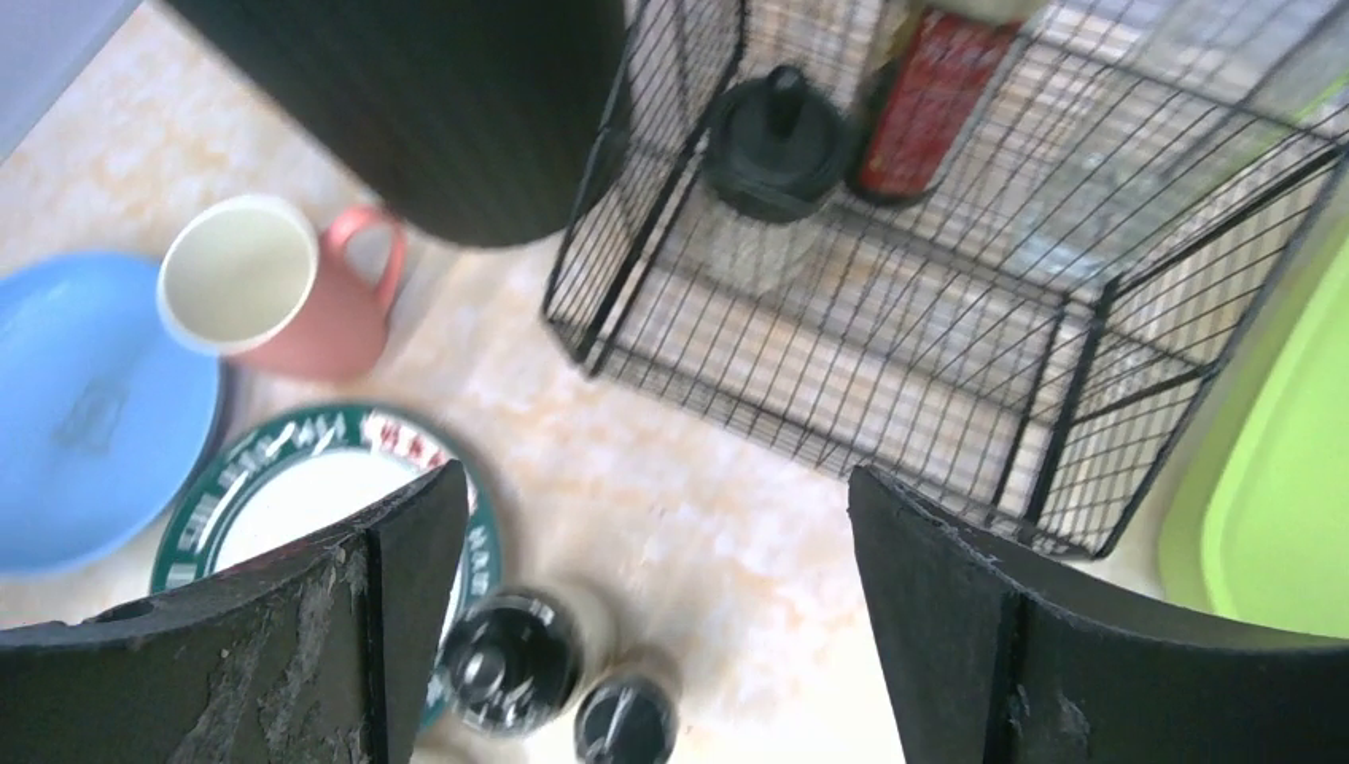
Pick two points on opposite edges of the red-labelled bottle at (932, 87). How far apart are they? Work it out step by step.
Actual size ~ 5.3 cm
Opposite edges: (870, 51), (975, 112)
Size in pixels = sqrt((975 - 870)**2 + (112 - 51)**2) = 121 px
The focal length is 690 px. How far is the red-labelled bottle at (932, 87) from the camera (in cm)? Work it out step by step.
Depth = focal length * actual size / size in pixels = 690 * 5.3 / 121 = 30.2 cm
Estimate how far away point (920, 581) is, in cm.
10.7
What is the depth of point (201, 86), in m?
0.49
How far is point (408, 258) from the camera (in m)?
0.45
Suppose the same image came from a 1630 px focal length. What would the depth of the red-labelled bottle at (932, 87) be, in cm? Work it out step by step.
Depth = focal length * actual size / size in pixels = 1630 * 5.3 / 121 = 71.4 cm
